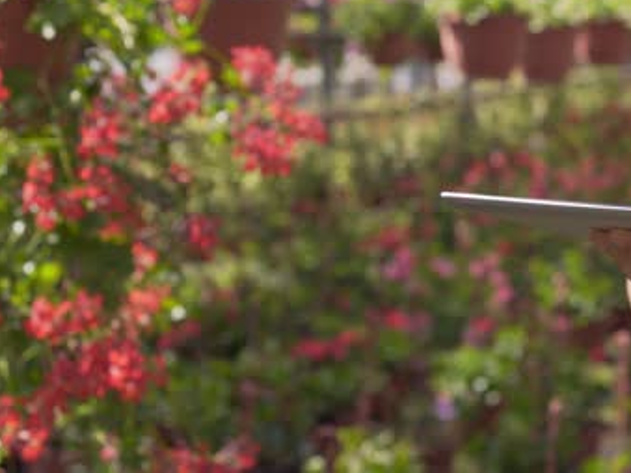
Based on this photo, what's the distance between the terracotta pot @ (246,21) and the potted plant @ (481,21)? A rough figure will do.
1.9 m
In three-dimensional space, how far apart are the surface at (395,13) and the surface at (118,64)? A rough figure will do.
2.8 m
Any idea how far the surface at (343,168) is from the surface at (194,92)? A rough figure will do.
3.3 m
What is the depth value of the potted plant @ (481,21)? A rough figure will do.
4.9 m
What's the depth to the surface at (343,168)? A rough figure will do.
5.7 m
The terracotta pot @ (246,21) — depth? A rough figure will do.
3.0 m
